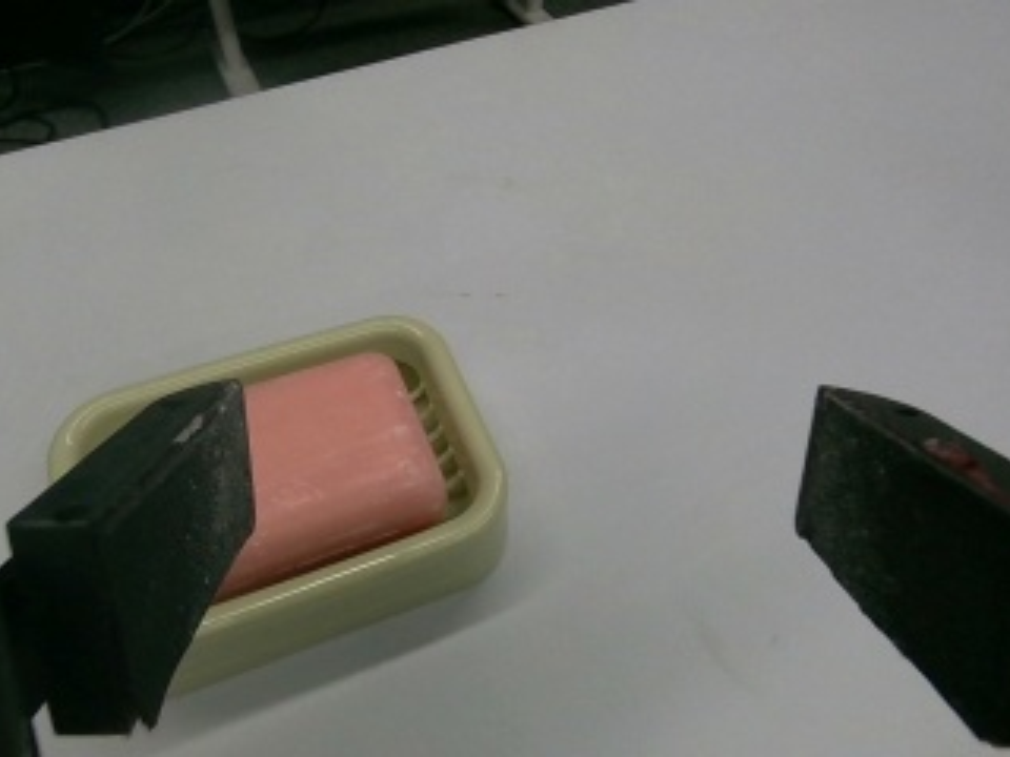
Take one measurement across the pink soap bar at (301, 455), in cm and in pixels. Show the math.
Actual size ≈ 5.3 cm
Edges: (275, 380), (338, 558)
Size in pixels = √((338 - 275)² + (558 - 380)²) = 189 px
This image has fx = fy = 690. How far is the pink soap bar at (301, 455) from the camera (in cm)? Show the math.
Depth = focal length · actual size / size in pixels = 690 · 5.3 / 189 = 19.3 cm
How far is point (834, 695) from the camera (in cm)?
19.1
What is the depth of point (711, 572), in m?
0.21
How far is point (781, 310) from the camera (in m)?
0.28
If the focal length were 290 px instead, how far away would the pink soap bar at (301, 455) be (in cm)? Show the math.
Depth = focal length · actual size / size in pixels = 290 · 5.3 / 189 = 8.1 cm
